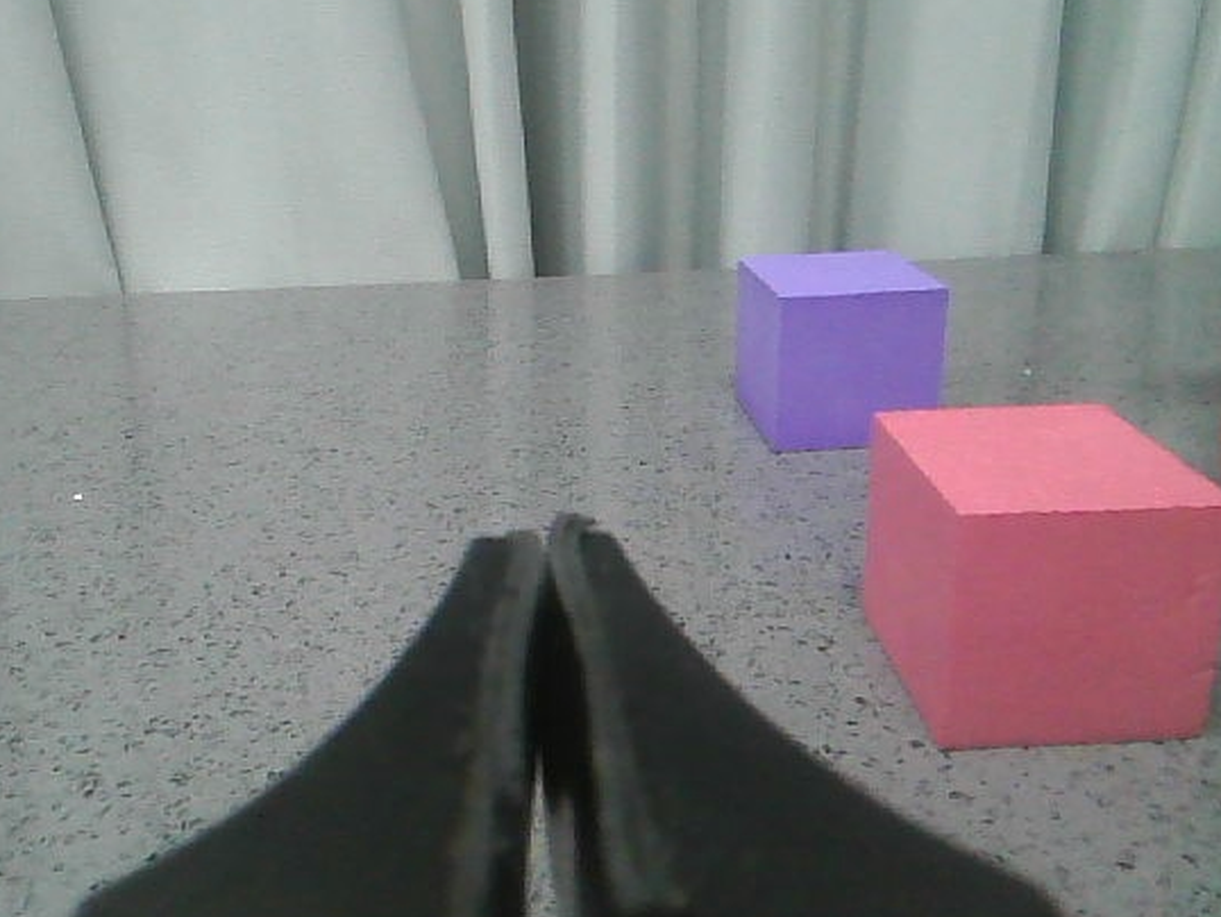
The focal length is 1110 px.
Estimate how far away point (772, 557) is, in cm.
33.5
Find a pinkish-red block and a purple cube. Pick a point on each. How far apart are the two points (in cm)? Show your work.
Pinkish-red block: pixel (1049, 557), depth ≈ 23.5 cm
Purple cube: pixel (843, 330), depth ≈ 39.4 cm
Difference across the image ≈ 5.0 cm
Depth difference = 39.4 - 23.5 = 15.9 cm
Total distance = √(difference across the image² + depth difference²) = √(5.0² + 15.9²) = 16.7 cm
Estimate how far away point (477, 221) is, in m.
0.663
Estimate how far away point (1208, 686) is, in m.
0.246
